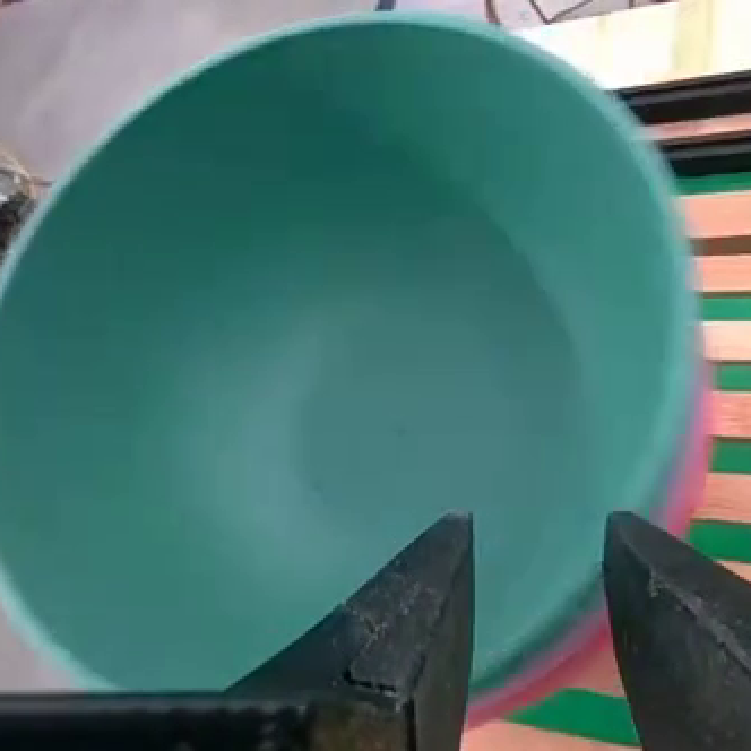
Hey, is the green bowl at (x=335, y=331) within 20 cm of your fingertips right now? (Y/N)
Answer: Y
